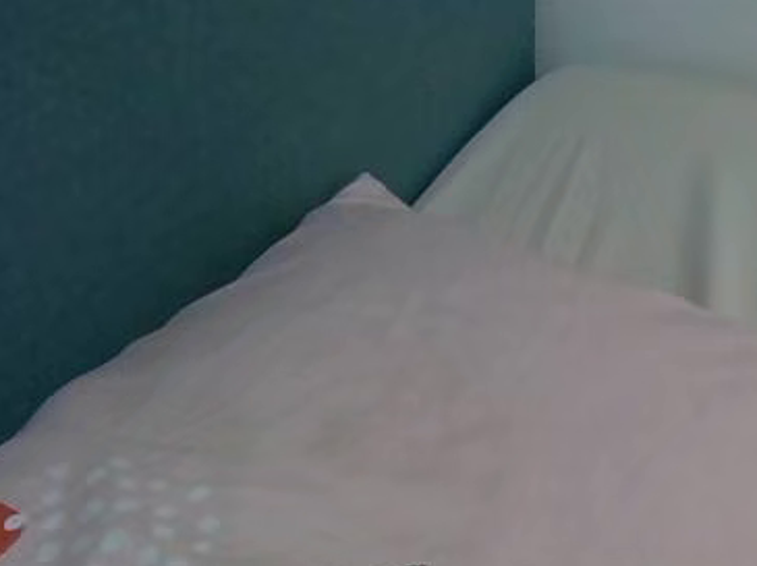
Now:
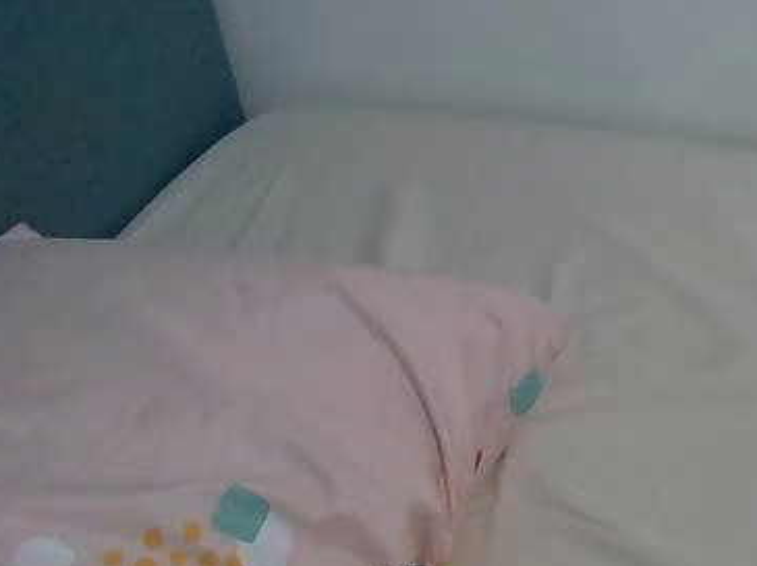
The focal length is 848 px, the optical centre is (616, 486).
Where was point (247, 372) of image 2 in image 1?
[707, 436]
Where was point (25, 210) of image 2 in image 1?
[361, 167]
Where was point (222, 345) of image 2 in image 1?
[674, 396]
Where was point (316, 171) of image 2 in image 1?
[621, 146]
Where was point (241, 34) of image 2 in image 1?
out of view
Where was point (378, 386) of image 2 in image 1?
out of view
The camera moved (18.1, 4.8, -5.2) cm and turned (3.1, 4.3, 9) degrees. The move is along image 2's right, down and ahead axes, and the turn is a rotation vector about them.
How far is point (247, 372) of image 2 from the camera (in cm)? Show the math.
In image 1: (707, 436)
Lens distortion: small
Corrected for the turn = (707, 436) rotated by (-3.1, -4.3, -9) degrees = (638, 473)
Shift in x = 638 - 247 = 391 px
Pixels from centre = 638 - 616 = 22 px
Depth = (focal length × move right - pixels from centre × move ahead) / shift = (848 × 18.1 - 22 × (-5.2)) / 391 = (15348.8 - (-114.4)) / 391 = 15463.2 / 391 = 39.5 cm
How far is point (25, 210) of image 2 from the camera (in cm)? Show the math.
In image 1: (361, 167)
Lens distortion: small
Corrected for the turn = (361, 167) rotated by (-3.1, -4.3, -9) degrees = (251, 259)
Shift in x = 251 - 25 = 226 px
Pixels from centre = 251 - 616 = -365 px
Depth = (focal length × move right - pixels from centre × move ahead) / shift = (848 × 18.1 - (-365) × (-5.2)) / 226 = (15348.8 - 1898) / 226 = 13450.8 / 226 = 59.5 cm
